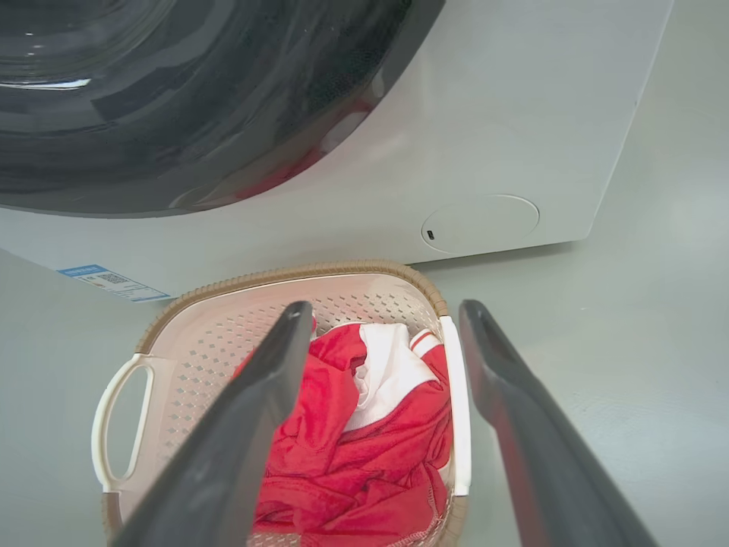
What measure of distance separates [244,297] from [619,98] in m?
0.342

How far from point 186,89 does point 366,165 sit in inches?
4.93

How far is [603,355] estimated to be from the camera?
342mm

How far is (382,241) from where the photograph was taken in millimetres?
390

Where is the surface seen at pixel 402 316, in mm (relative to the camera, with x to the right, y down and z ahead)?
(36, 40, 349)

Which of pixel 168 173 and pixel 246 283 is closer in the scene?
pixel 168 173

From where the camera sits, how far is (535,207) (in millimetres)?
342

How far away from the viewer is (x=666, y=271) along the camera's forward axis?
35.4 cm

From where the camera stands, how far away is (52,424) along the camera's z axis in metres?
0.588

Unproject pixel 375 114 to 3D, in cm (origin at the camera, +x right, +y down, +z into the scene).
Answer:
(0.8, -10.5, 25.6)

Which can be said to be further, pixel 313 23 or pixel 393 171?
pixel 393 171

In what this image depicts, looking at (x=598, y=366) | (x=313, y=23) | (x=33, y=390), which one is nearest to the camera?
(x=313, y=23)

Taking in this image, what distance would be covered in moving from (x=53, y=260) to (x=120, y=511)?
0.284 metres

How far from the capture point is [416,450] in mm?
307

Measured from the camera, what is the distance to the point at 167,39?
0.214 m

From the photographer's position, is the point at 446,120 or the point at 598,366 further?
the point at 598,366

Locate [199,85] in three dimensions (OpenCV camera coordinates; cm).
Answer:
(-9.1, -10.4, 22.4)

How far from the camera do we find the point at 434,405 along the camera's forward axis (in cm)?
30.5

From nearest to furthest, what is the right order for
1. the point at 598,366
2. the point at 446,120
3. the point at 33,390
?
the point at 446,120 → the point at 598,366 → the point at 33,390

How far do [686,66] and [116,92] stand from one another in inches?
24.44

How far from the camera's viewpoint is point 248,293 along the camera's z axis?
1.203 ft

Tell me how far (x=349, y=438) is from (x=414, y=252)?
0.201 meters

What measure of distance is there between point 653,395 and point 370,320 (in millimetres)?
274
